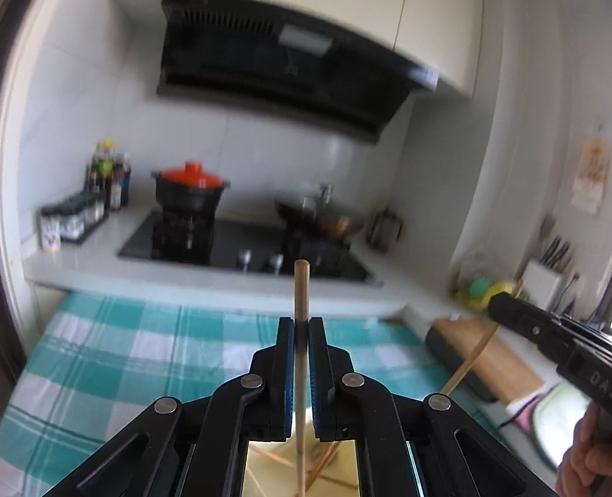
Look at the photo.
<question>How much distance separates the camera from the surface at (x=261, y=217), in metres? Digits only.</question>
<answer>1.150</answer>
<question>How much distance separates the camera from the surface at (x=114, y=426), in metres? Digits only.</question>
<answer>0.257</answer>
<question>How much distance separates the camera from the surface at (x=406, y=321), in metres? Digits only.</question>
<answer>0.746</answer>
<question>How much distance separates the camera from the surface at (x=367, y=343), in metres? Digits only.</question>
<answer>0.630</answer>
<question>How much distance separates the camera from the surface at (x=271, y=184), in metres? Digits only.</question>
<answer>1.112</answer>
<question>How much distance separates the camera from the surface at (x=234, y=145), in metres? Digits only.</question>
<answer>1.010</answer>
